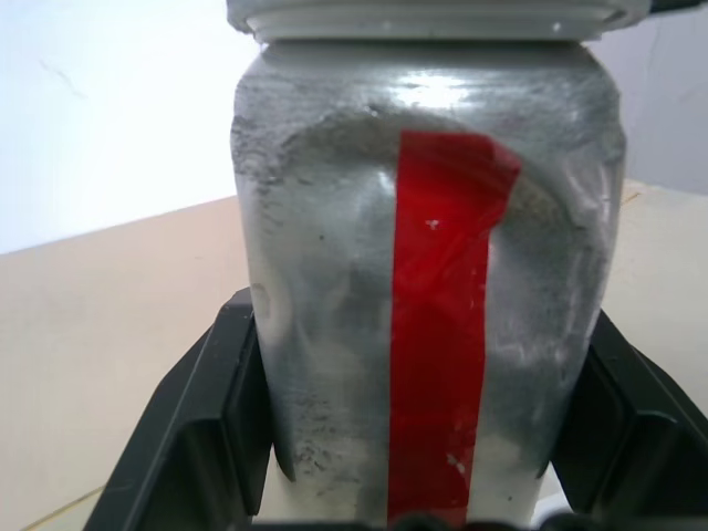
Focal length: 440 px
From where the picture was taken, point x=319, y=455 is about 6.8 cm away.
The distance between the lens and point x=357, y=410 is 6.2 cm.
Point x=516, y=293 sits 5.6 cm from the camera.
The distance from the camera to point x=420, y=142 comes out to 5.7 cm.
The z-distance from the camera to point x=579, y=355 is 6.2 cm.
Seen from the camera, point x=270, y=365 lies at a depth of 6.5 cm.
Point x=466, y=419 is at a depth of 6.1 cm.
Point x=420, y=142 lies at a distance from point x=516, y=293 of about 2.3 cm.
